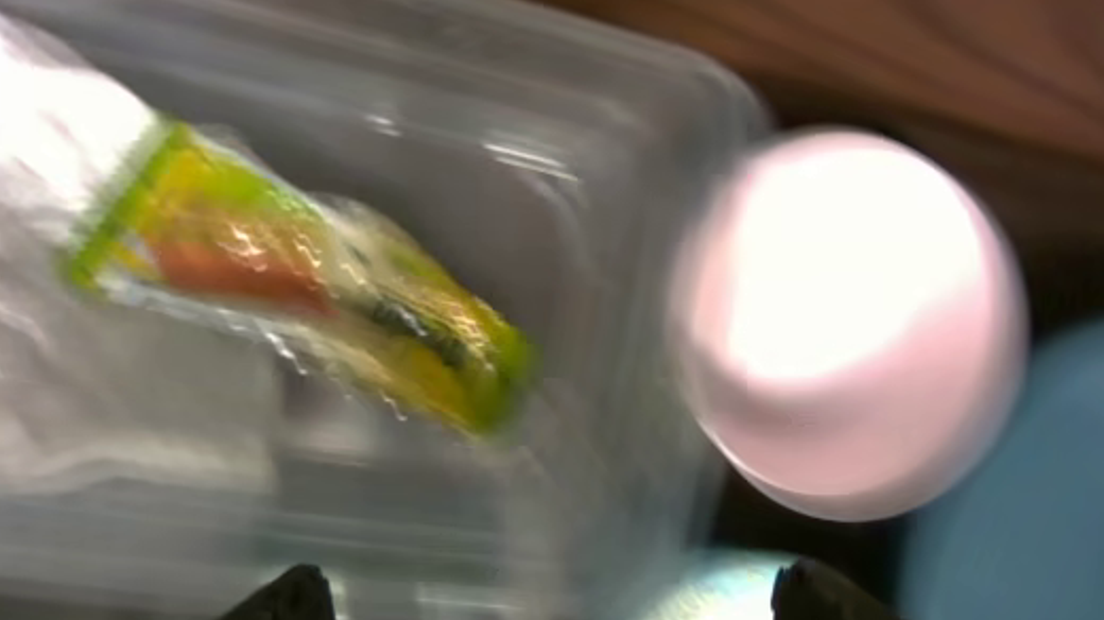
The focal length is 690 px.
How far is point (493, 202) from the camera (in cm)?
24.8
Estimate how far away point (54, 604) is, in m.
0.233
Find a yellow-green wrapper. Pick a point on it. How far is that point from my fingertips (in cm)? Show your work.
Where the fingertips would meet: at (542, 596), depth ≈ 9.5 cm
Yellow-green wrapper: at (277, 264), depth ≈ 21.2 cm
Forward = object depth - fingertip depth = 21.2 - 9.5 = 11.7 cm
Right of the fingertips ≈ -8.3 cm
Down from the fingertips ≈ -6.1 cm
Distance = √(forward² + right² + down²) = √(11.7² + (-8.3)² + (-6.1)²) = 15.6 cm
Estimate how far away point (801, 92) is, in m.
0.273
